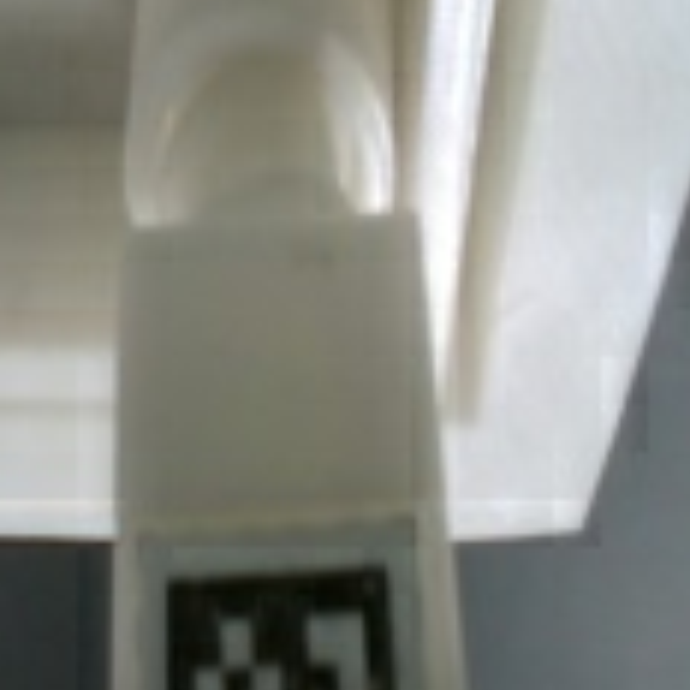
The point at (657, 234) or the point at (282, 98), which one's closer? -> The point at (282, 98), by the look of it.
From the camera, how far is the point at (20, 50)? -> 137 mm or so.
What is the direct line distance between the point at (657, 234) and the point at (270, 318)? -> About 59 mm apart.
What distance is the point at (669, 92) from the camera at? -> Looks like 112 mm.
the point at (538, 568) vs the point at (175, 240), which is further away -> The point at (538, 568) is deeper.
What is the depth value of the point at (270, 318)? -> I'd estimate 85 mm.
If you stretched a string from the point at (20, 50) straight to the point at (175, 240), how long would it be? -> Just about 64 mm.
